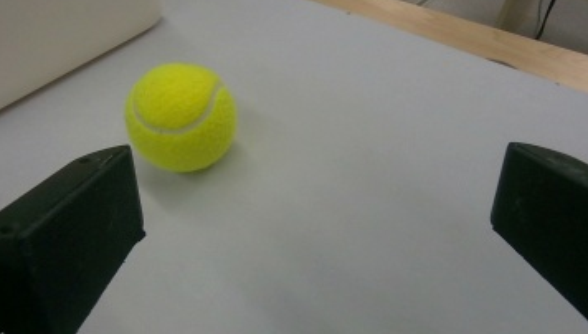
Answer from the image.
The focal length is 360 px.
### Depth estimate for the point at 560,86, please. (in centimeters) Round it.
Depth: 29 centimeters.

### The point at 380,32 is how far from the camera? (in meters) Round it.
The camera is 0.35 meters from the point at 380,32.

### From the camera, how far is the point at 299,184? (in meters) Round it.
About 0.23 meters.

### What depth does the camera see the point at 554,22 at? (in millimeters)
It's roughly 1531 millimeters from the lens.

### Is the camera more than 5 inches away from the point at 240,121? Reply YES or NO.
YES

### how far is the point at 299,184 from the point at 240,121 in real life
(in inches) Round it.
approx 3 inches

